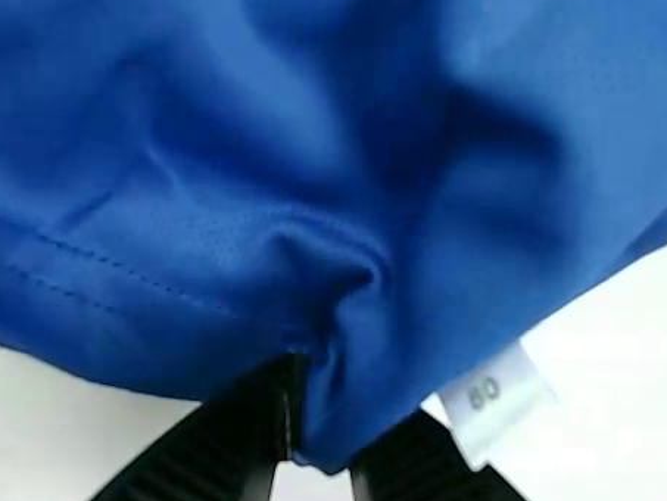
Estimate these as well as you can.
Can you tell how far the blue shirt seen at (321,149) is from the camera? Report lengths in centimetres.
I'd say 11.3 cm.
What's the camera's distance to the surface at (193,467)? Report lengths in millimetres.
97 mm from the camera.
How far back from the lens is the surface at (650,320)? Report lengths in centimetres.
Depth: 13.4 cm.
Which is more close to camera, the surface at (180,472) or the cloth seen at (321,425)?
Going with the surface at (180,472).
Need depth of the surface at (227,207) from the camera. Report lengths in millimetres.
It's about 116 mm away.
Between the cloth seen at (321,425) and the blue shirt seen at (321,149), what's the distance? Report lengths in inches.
Looks like 1.9 in.
